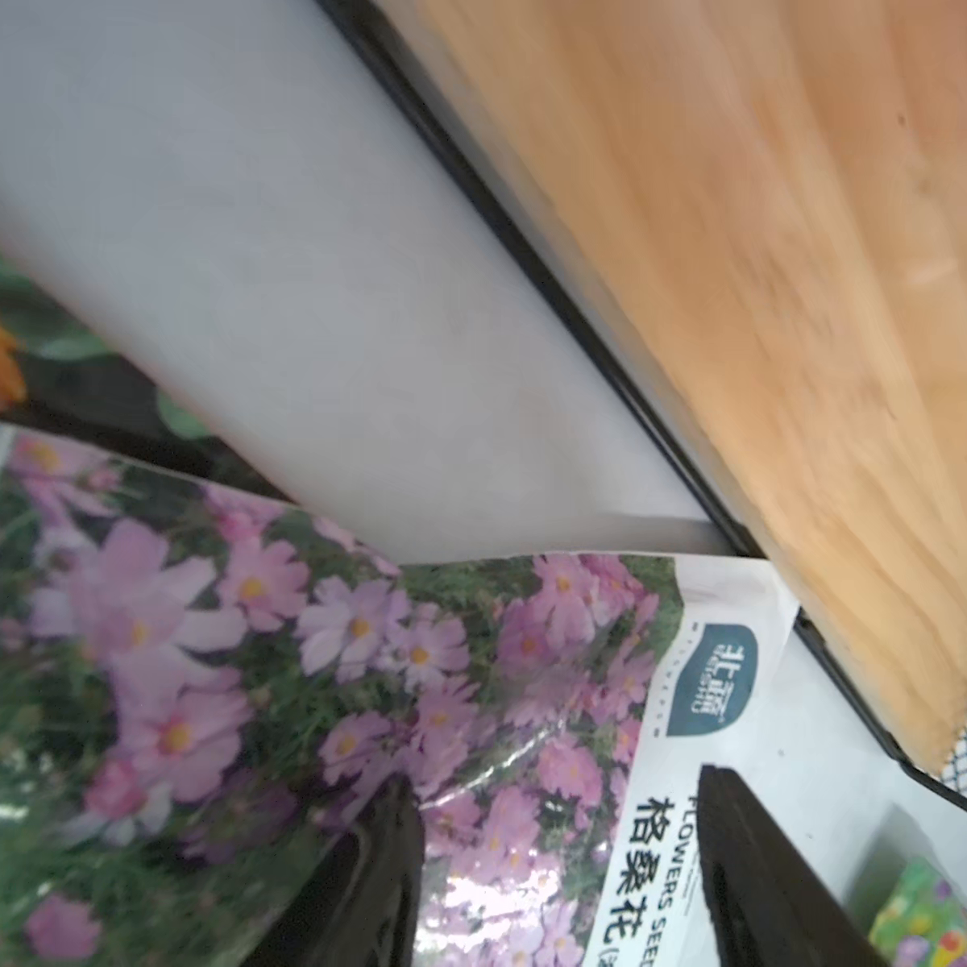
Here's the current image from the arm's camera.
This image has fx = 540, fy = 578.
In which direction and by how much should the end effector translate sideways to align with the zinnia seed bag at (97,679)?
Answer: 5.3cm to the left
